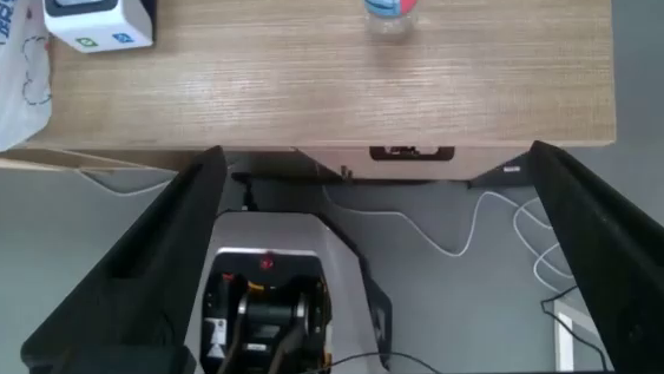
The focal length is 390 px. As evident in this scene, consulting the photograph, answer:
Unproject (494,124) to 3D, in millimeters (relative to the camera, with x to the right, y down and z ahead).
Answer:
(168, -64, 389)

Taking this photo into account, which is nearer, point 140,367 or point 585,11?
point 140,367

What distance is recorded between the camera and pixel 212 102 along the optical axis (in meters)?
0.437

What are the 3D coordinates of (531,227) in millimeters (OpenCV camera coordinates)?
(578, 116, 1096)

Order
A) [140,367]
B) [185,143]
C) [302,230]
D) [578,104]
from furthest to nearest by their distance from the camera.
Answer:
[302,230] → [185,143] → [578,104] → [140,367]

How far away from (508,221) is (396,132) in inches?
33.37

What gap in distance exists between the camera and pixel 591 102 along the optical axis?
37.5cm

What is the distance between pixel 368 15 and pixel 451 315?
3.192 feet

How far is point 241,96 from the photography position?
0.432m

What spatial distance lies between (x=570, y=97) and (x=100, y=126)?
0.520 meters

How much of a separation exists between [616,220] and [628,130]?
126.3 cm

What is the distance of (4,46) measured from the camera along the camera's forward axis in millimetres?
415

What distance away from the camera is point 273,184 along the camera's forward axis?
1201 millimetres

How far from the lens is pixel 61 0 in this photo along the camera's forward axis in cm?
40.9

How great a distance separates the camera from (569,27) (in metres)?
0.382

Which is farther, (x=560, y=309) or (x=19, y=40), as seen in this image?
(x=560, y=309)

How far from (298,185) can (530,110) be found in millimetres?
863

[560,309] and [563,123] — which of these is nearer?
[563,123]

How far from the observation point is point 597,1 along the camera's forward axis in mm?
380

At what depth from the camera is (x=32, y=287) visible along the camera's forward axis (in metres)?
1.277

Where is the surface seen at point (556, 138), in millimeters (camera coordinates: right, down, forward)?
(227, -49, 379)

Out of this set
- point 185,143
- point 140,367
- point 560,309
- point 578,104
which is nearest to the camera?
point 140,367

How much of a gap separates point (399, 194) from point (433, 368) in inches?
20.33
